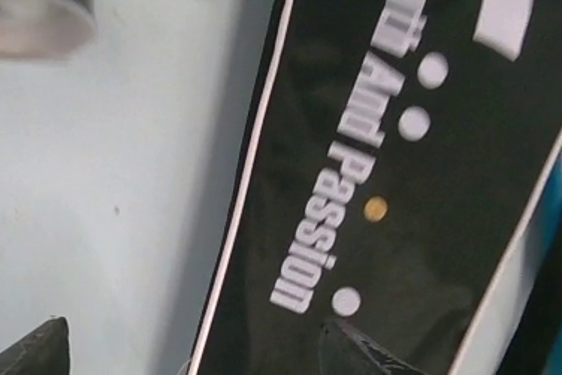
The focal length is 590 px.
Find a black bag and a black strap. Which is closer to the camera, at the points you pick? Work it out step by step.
Black bag: pixel (441, 38), depth ≈ 24.6 cm
Black strap: pixel (520, 369), depth ≈ 28.9 cm
Depths: 24.6 < 28.9
Answer: black bag
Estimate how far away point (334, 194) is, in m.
0.239
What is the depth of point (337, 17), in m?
0.241
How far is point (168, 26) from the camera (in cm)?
26.2
